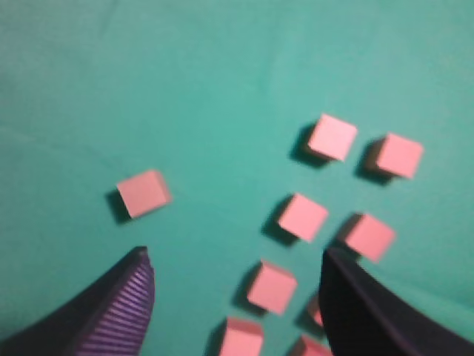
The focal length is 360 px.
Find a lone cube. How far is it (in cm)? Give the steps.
Position in the image: (143, 193)
Opposite edges: (136, 175), (152, 210)
Size in the image = √((152 - 136)² + (210 - 175)²) = 38 px
Actual size ≈ 3.0 cm
Depth = focal length × actual size / size in the image = 360 × 3.0 / 38 = 28.4 cm
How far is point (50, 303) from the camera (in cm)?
31.2
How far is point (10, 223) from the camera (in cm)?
31.4
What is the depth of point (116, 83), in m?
0.32
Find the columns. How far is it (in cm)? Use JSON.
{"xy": [302, 216], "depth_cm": 29.2}
